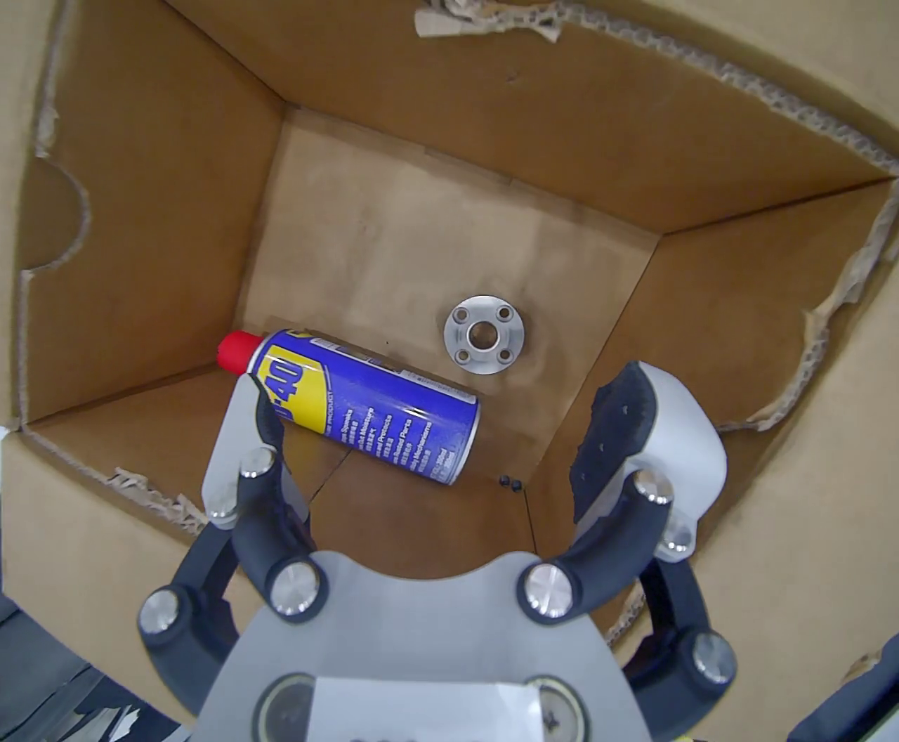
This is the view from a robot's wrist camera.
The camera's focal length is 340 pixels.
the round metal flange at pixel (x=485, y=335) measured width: 0.056 m.
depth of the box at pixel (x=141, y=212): 0.179 m.
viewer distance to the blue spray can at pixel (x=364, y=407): 0.216 m.
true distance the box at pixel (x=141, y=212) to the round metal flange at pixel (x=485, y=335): 0.220 m.
